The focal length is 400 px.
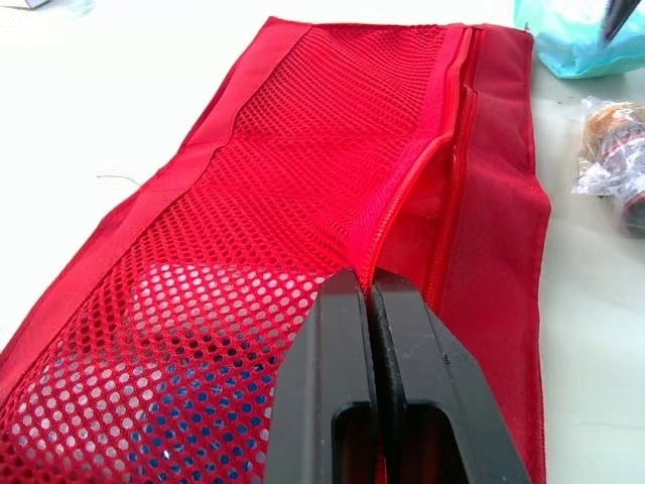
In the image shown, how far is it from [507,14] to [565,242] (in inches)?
8.35

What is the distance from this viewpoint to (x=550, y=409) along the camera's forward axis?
12.2 cm

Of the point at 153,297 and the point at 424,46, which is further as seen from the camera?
the point at 424,46

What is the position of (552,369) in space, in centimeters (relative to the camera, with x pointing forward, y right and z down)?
(12.9, 7.4, 4.1)

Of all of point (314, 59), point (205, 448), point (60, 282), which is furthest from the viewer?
point (314, 59)

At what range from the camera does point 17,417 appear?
0.103m

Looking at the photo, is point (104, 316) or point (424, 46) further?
point (424, 46)

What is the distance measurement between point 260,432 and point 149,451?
0.091 ft

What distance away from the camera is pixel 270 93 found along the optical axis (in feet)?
0.660

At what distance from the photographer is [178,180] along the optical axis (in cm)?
16.9

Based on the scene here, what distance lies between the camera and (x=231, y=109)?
200 millimetres

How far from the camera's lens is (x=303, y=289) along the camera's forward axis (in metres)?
0.115

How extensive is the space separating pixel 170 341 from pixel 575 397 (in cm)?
12.4

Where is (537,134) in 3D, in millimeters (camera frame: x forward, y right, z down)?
(201, 108, -56)

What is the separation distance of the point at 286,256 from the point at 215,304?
26 millimetres

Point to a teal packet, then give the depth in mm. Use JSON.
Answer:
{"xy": [575, 40], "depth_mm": 207}

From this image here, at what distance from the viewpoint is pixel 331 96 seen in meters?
0.193

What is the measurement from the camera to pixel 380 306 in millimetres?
73
